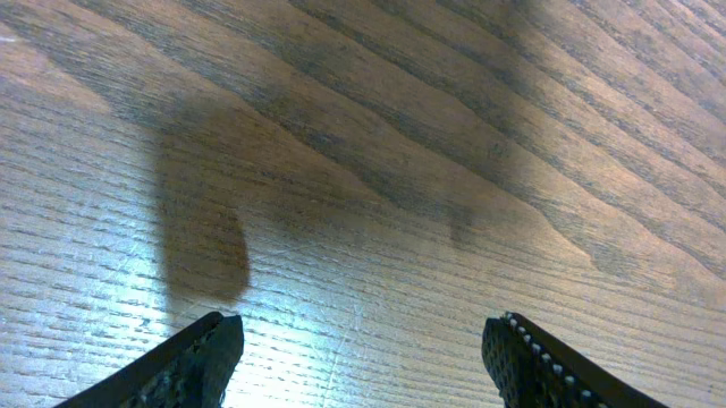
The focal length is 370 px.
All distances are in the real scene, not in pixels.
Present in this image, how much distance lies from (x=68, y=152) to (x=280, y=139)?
0.169ft

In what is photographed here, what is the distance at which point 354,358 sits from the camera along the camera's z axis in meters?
0.12

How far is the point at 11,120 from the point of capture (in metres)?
0.09

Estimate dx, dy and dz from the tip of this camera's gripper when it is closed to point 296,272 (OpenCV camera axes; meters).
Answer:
(-0.020, -0.013, 0.015)

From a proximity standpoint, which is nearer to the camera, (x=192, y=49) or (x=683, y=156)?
(x=192, y=49)

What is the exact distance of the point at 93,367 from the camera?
0.10 meters

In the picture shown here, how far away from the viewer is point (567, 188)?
0.13 m

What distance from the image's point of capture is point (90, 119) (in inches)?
3.53

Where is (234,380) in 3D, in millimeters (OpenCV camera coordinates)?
(-40, 54, 112)

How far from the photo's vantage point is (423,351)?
4.98 inches

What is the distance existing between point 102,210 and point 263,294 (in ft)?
0.16

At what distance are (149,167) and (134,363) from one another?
50 mm

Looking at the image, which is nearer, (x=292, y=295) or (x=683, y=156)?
(x=292, y=295)

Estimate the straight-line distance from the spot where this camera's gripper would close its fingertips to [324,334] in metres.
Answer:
0.03

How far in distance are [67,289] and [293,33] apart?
90 millimetres

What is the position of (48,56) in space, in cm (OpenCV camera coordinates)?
(-7.4, -3.5, 8.5)

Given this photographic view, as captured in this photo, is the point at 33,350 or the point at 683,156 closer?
the point at 33,350

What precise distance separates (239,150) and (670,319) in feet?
0.59

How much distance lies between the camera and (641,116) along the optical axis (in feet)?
0.42

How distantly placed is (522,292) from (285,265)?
8.4 centimetres

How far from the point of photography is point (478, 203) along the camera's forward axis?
0.393ft

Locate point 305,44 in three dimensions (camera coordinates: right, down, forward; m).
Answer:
(-0.016, -0.043, 0.098)

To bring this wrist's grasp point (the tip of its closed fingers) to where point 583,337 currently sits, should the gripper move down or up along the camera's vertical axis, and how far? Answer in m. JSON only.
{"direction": "down", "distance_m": 0.018}

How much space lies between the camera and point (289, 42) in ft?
0.32

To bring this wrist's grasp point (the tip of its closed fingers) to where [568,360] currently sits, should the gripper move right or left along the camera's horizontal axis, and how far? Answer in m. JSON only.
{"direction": "right", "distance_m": 0.039}
